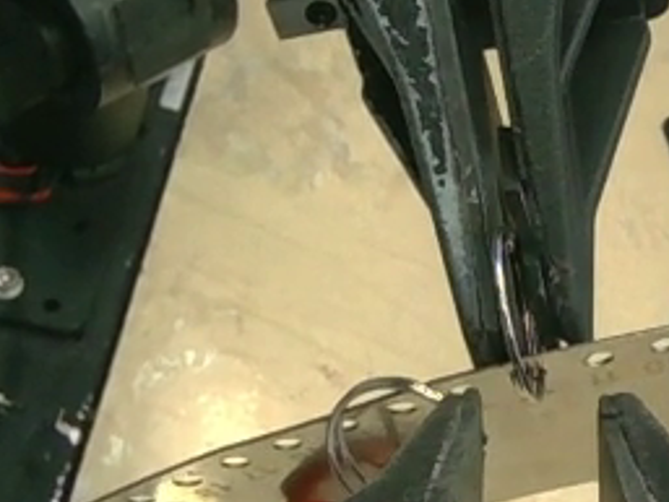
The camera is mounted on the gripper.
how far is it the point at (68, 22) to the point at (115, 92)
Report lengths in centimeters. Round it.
The distance from the point at (68, 22) to the point at (115, 92) is 3cm.

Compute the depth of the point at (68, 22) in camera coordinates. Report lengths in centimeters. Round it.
The point at (68, 22) has a depth from the camera of 42cm.

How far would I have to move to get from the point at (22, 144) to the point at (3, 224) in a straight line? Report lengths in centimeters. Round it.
From the point at (22, 144) to the point at (3, 224) it is 4cm.

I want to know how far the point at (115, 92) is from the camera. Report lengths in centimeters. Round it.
The point at (115, 92) lies at roughly 45cm from the camera.

